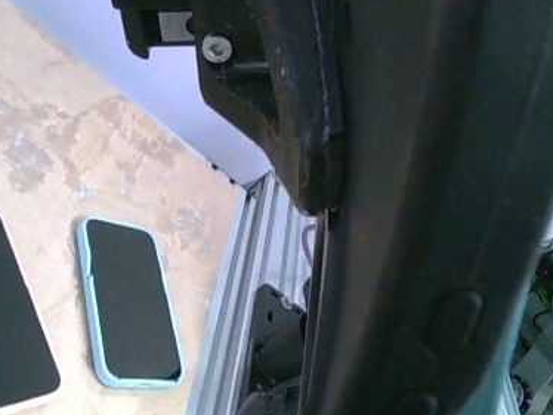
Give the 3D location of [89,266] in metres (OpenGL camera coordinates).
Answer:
(-0.149, -0.047, -0.466)

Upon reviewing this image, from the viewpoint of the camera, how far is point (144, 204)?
578 mm

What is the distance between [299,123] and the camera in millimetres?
81

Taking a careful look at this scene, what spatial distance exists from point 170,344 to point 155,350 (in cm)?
1.8

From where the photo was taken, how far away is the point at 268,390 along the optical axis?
1.754 ft

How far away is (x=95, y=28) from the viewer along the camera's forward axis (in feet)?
2.287

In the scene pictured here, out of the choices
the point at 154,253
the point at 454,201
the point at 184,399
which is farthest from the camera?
the point at 154,253

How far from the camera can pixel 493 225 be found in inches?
1.71

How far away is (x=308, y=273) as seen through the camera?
0.728 m

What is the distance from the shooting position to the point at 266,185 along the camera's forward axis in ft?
2.594

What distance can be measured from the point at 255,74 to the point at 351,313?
0.278 feet

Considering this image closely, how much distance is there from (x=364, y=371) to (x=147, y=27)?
0.125 metres

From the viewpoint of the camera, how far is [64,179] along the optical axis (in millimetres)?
519

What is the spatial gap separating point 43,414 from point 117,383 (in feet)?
0.193

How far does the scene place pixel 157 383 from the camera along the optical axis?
17.61 inches

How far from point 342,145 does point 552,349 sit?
2.037 metres

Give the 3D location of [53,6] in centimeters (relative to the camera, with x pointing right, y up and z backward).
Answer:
(-25.9, 23.4, -68.5)

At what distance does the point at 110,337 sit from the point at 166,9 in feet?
1.120

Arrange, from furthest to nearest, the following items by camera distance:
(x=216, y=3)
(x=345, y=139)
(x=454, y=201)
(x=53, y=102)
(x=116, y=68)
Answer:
(x=116, y=68) > (x=53, y=102) > (x=216, y=3) > (x=345, y=139) > (x=454, y=201)

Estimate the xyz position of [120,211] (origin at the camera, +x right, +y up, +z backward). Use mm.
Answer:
(-145, -4, -546)

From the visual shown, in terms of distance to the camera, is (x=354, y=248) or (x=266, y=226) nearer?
(x=354, y=248)

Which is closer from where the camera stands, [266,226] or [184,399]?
[184,399]

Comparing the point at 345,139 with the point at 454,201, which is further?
the point at 345,139
